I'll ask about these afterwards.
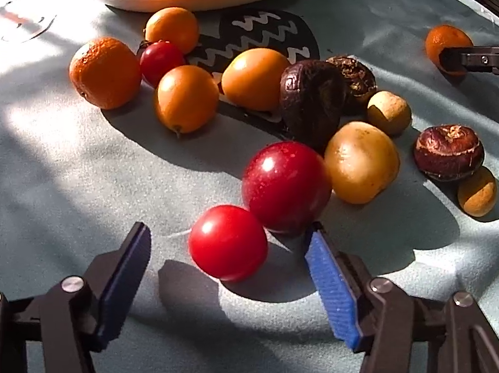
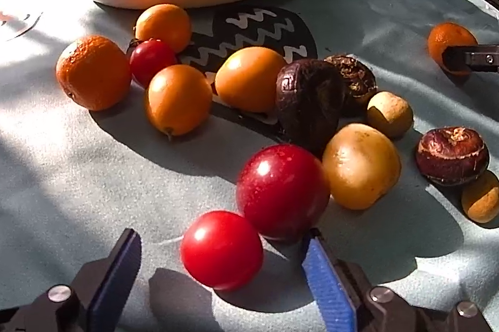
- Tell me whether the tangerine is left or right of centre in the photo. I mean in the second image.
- Right.
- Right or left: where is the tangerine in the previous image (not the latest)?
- Right.
